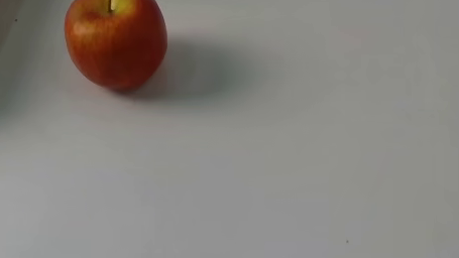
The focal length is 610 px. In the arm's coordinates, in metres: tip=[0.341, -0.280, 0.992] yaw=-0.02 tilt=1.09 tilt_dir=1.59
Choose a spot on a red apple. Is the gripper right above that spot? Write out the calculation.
Red apple: pixel (116, 35)
Going straight down, the gripper lands: below the image
Offset right in the image ≈ -0.071 m
Offset up in the image ≈ 0.258 m
Image right, in the arm's axes = (cos(yaw), sin(yaw)) = (cos(-0.02), sin(-0.02)) = (1.000, -0.020)
Image up, in the arm's axes = (-sin(yaw), cos(yaw)) = (0.020, 1.000)
Move = offset right · image right + offset up · image up = -0.071 · (1.000, -0.020) + 0.258 · (0.020, 1.000) = (-0.066, 0.259) m
Target = tip + move = (0.341, -0.280) + (-0.066, 0.259) = (0.275, -0.021) m
Distance to move = √((-0.066)² + 0.259²) = 0.267 m
Lined up (within 0.02 m)? 0.267 ≥ 0.02, so no
